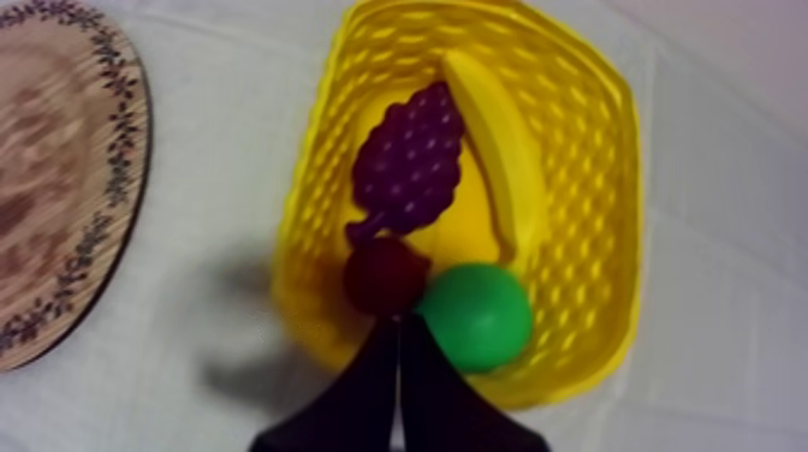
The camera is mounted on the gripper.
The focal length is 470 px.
Would a 2 cm slot accommodate the banana at (503, 140) widthwise? (Y/N)
=> N
How much distance separates the camera from the wooden board at (73, 99)? Tell me briefly.
=> The camera sees the wooden board at (73, 99) at a depth of 26.0 cm.
From the yellow basket at (397, 35), how far is the wooden board at (73, 99)? Tell me briefly.
=> The yellow basket at (397, 35) and the wooden board at (73, 99) are 23.6 cm apart.
